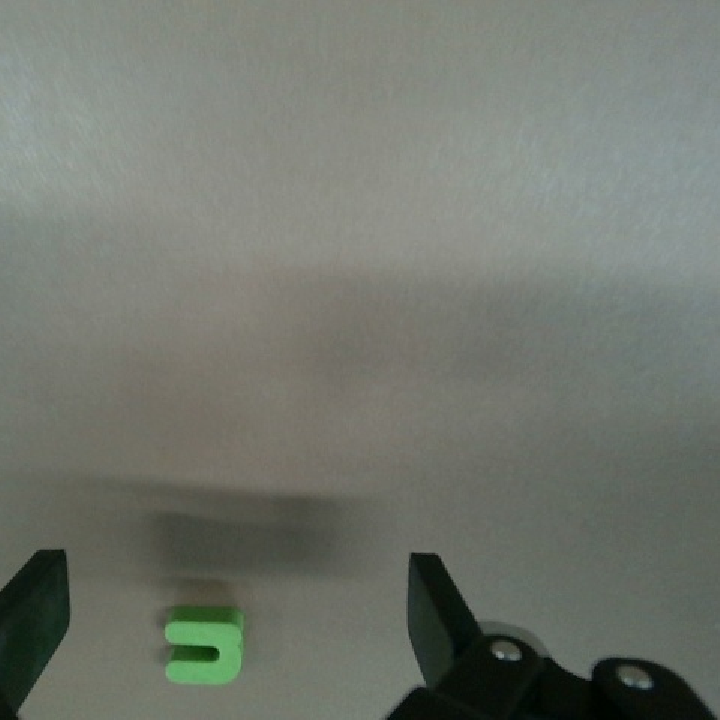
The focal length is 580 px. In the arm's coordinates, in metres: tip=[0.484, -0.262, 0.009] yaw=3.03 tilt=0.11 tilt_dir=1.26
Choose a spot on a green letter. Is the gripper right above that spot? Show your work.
Green letter: pixel (203, 642)
Spot straight below the gripper: (242, 555)
Error right in the image ≈ -0.012 m
Error up in the image ≈ -0.026 m
Image right, in the arm's axes = (cos(yaw), sin(yaw)) = (cos(3.03), sin(3.03)) = (-0.994, 0.111)
Image up, in the arm's axes = (-sin(yaw), cos(yaw)) = (-0.111, -0.994)
Move = error right × image right + error up × image up = -0.012 × (-0.994, 0.111) + (-0.026) × (-0.111, -0.994) = (0.015, 0.025) m
Target = tip + move = (0.484, -0.262) + (0.015, 0.025) = (0.499, -0.237) m
Length of the move = √(0.015² + 0.025²) = 0.029 m
Lined up (within 0.02 m)? 0.029 ≥ 0.02, so no
